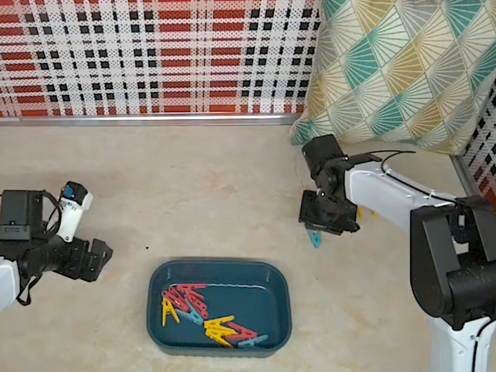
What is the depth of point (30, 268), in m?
0.664
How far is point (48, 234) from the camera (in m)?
0.797
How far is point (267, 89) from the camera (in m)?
1.254
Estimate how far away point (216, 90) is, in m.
1.253
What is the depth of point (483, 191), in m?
1.154
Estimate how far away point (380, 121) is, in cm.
105.6
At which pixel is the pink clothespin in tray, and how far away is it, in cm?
(184, 296), 93.6 cm
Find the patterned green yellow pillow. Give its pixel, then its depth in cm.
(399, 67), 96.4 cm
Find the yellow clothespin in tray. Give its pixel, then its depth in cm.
(216, 329), 89.7 cm
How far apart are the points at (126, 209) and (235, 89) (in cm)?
41.3
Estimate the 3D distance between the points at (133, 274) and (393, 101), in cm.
61.9
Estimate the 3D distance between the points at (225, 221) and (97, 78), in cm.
46.4
